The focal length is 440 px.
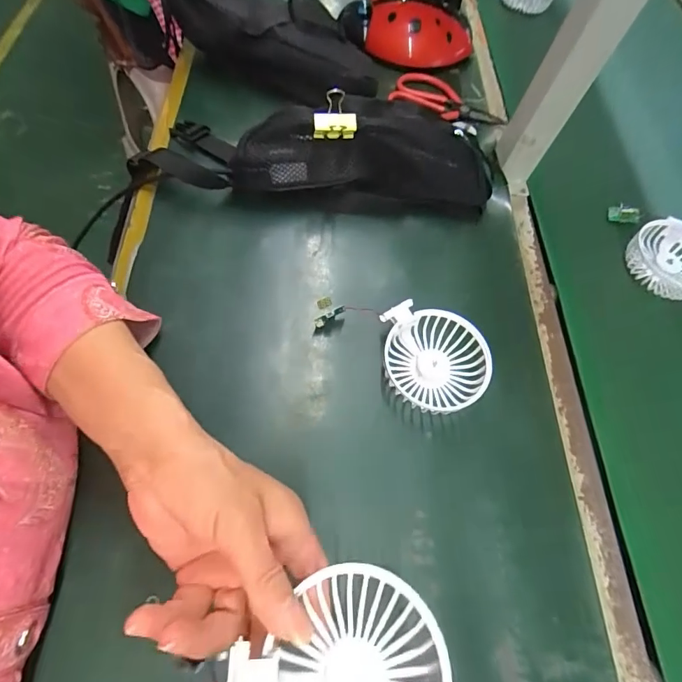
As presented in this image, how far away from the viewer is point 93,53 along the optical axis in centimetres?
122.3

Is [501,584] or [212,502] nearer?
[212,502]

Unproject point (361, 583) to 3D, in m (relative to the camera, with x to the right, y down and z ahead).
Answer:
(0.011, 0.133, 0.254)

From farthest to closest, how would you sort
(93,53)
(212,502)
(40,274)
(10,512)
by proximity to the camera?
(93,53) > (40,274) > (10,512) > (212,502)

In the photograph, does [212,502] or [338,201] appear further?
[338,201]

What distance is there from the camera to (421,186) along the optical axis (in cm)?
45.4

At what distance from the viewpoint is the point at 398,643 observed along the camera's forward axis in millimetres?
253

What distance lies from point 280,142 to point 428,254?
18.7 cm

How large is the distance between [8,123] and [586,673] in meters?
2.029

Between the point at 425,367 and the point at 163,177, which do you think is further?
the point at 163,177

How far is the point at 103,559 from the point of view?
12.72 inches

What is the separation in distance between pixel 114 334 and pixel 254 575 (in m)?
0.176

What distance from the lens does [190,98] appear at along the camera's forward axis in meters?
0.554

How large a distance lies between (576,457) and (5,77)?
6.476 feet

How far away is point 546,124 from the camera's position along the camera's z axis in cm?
44.0

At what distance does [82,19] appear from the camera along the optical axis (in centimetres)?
119.6

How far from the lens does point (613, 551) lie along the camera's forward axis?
1.170 feet

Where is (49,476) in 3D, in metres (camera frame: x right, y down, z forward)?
(-0.192, 0.088, 0.296)

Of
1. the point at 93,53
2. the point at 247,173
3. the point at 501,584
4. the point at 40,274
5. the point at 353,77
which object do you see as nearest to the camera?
the point at 40,274

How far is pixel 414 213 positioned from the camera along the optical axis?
1.525 ft

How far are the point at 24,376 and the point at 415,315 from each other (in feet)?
0.979

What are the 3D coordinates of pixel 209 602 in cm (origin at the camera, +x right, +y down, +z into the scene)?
(-7.2, 14.2, 25.2)

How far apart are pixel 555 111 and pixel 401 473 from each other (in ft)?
1.247
